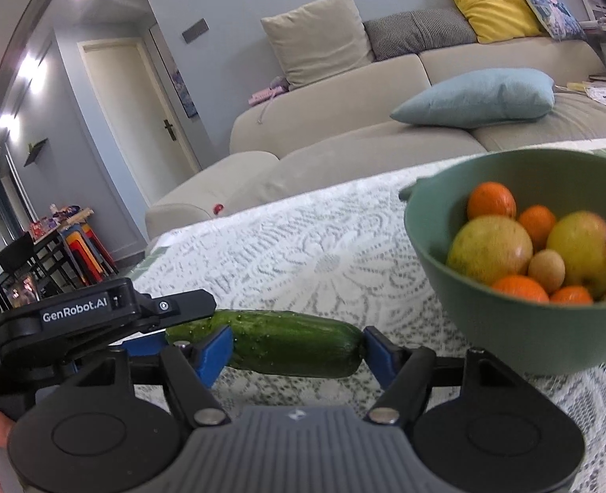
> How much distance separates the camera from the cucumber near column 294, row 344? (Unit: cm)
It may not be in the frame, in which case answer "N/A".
13.1
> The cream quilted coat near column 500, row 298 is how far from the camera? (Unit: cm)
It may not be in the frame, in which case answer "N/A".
N/A
